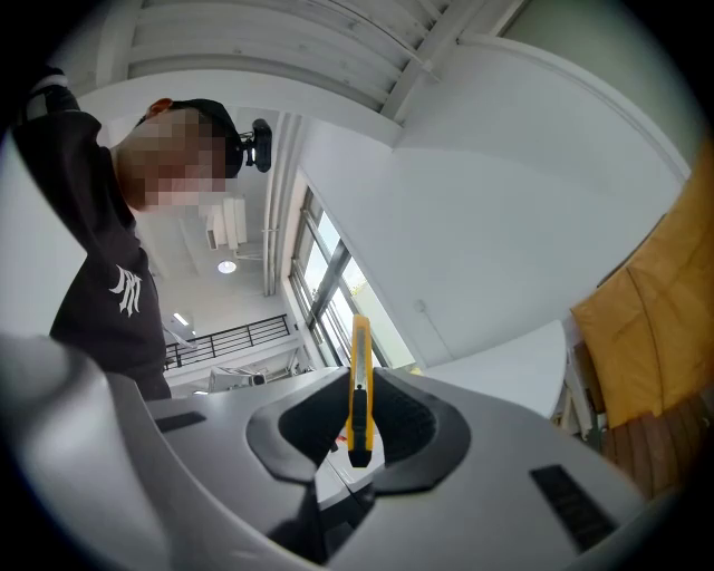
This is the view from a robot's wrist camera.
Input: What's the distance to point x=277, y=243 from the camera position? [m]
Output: 5.03 meters
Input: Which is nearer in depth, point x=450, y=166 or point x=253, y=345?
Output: point x=450, y=166
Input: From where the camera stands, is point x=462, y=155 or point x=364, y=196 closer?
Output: point x=462, y=155
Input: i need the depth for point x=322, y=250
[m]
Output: 3.43 meters
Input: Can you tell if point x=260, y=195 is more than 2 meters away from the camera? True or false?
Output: true
